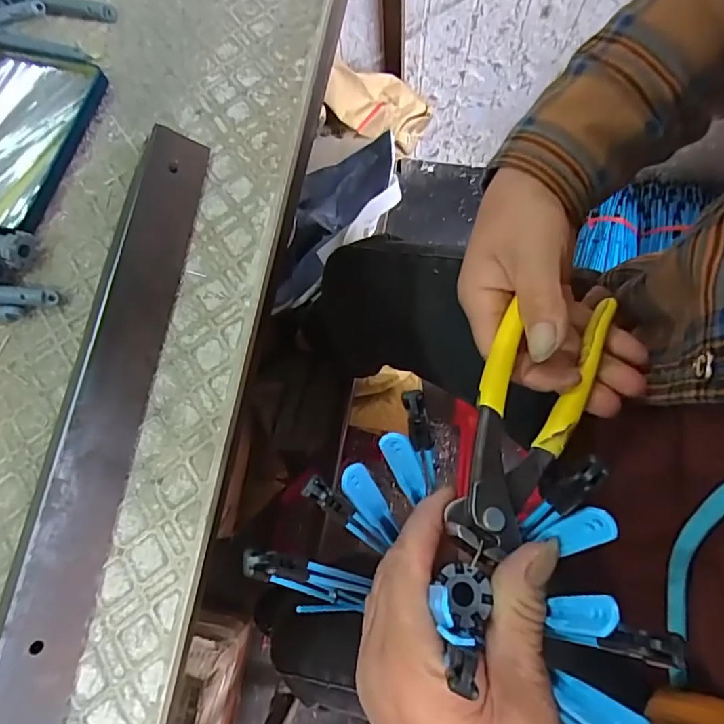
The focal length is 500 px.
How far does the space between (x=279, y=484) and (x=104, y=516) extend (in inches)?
29.46

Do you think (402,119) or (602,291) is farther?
(402,119)

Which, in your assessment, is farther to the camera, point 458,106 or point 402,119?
point 458,106

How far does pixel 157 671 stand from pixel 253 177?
0.885 feet

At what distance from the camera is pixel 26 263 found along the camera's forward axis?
0.29 m

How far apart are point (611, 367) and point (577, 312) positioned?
0.132 feet

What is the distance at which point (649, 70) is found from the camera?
0.26m

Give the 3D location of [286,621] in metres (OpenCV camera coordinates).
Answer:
(-0.117, 0.393, 0.794)

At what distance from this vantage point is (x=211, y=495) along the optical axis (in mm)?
263

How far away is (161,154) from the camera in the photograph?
0.942ft

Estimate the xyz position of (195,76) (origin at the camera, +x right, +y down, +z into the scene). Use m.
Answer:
(-0.114, -0.196, 0.327)

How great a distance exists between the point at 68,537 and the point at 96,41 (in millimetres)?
333

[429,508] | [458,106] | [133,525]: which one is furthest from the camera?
[458,106]

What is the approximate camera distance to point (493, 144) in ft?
3.42

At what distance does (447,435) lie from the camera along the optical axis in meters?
1.01

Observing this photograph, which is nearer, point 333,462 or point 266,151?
point 266,151

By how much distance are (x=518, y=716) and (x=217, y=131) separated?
33.6 cm

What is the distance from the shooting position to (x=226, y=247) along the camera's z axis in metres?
0.30

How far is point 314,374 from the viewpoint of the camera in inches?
38.68

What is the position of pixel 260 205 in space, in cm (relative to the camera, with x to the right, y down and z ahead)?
(-6.3, -9.7, 30.0)

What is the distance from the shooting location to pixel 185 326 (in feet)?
0.94

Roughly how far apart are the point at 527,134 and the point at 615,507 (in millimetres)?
220

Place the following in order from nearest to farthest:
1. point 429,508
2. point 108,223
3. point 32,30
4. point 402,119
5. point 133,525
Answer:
1. point 429,508
2. point 133,525
3. point 108,223
4. point 32,30
5. point 402,119
